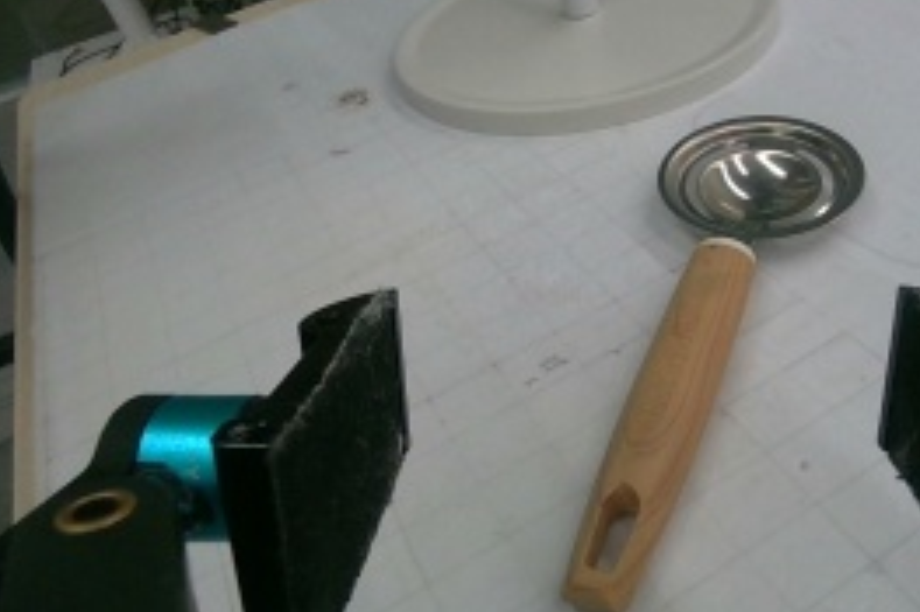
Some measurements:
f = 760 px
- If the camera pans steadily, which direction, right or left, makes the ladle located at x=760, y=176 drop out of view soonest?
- Left.
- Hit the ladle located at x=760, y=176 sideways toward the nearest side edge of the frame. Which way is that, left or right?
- Right.
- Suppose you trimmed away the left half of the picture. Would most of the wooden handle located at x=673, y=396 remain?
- Yes.
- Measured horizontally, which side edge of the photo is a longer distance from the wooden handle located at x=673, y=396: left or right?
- Left.
